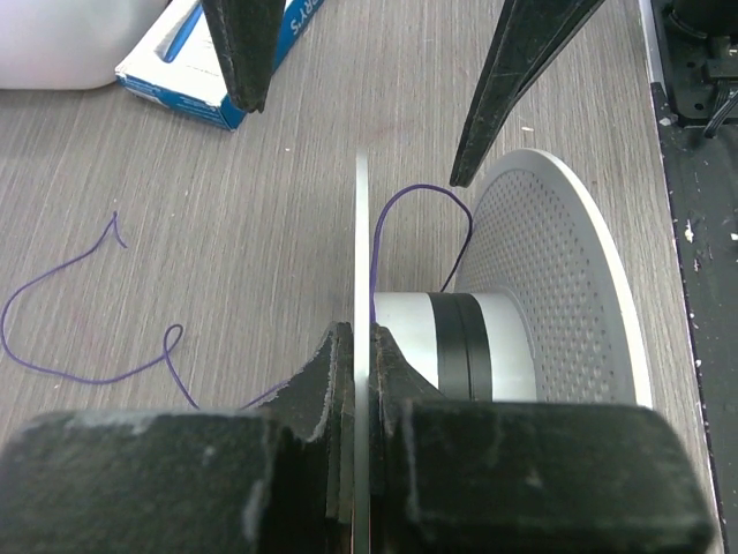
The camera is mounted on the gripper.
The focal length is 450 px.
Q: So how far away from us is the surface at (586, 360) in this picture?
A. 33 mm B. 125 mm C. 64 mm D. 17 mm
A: B
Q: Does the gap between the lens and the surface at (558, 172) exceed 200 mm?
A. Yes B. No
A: B
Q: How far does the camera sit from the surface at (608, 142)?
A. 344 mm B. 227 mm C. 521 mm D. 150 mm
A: A
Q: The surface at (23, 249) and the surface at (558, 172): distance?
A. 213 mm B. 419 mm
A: B
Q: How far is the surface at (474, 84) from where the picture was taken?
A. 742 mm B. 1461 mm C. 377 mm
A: C
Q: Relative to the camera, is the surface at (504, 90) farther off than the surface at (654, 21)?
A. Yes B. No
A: B
